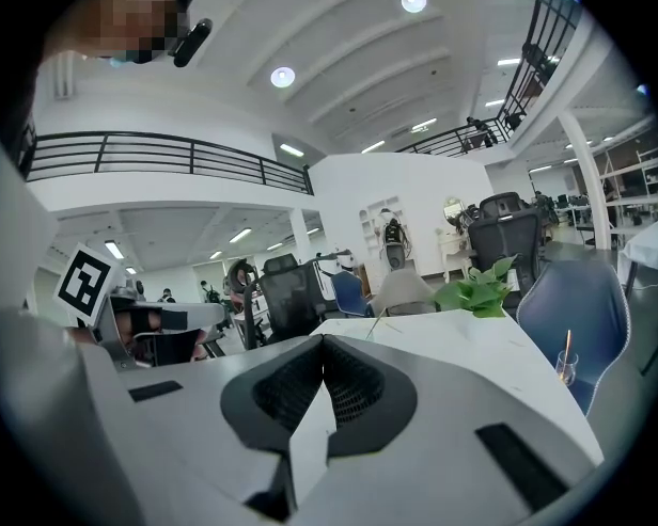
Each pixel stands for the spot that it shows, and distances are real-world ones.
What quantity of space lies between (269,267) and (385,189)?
9.358 ft

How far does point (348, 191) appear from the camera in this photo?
11.719ft

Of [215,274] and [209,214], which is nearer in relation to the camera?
[209,214]

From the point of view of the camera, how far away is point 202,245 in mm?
4240

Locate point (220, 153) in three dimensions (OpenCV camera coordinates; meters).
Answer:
(-2.072, -2.099, 2.360)

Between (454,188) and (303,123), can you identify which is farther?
(303,123)

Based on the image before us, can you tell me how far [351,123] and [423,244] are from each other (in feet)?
18.355

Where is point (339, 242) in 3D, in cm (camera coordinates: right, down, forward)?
(24.9, -49.6, 391.1)

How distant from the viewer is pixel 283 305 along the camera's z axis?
1.454m

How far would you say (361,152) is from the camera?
6.552 metres

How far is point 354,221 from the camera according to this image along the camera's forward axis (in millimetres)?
3570

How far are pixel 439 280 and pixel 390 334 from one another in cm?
300.4

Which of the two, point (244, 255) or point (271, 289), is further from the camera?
point (244, 255)

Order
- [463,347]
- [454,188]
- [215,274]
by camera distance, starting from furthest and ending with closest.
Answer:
[215,274] → [454,188] → [463,347]

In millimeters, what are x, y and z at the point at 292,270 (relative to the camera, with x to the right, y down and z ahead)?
(-357, 73, 1538)

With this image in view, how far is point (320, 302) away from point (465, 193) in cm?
348.1

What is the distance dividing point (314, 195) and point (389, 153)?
2.192 meters

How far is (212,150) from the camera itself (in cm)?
222.7

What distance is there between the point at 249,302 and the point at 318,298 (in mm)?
2417

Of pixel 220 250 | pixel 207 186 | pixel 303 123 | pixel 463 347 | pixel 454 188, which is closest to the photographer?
pixel 463 347

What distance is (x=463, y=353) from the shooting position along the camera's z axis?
0.281 meters

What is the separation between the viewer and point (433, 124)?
4781 mm

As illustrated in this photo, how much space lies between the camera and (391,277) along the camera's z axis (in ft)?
4.002
